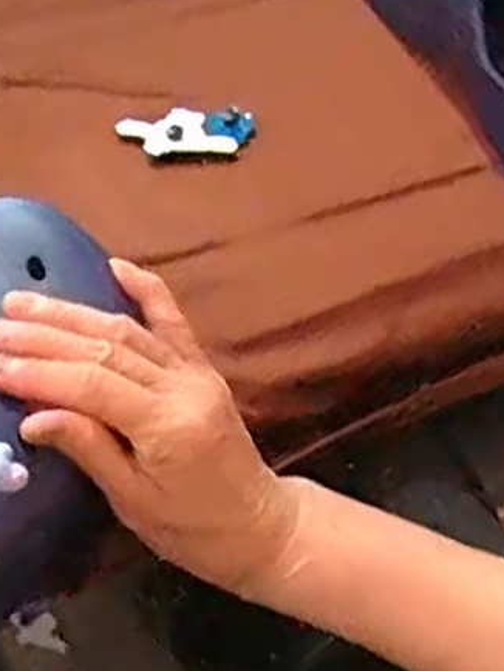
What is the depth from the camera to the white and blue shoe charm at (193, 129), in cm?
55.4
